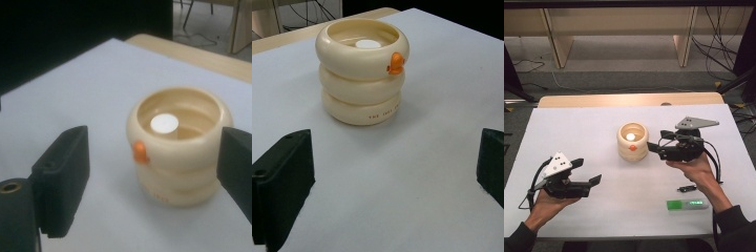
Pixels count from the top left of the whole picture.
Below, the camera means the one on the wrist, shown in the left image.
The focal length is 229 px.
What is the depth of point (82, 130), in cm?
9.3
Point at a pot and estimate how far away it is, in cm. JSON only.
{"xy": [178, 146], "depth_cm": 18.7}
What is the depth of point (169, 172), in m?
0.208
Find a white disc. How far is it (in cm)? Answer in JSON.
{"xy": [164, 123], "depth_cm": 21.8}
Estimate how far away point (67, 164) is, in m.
0.073
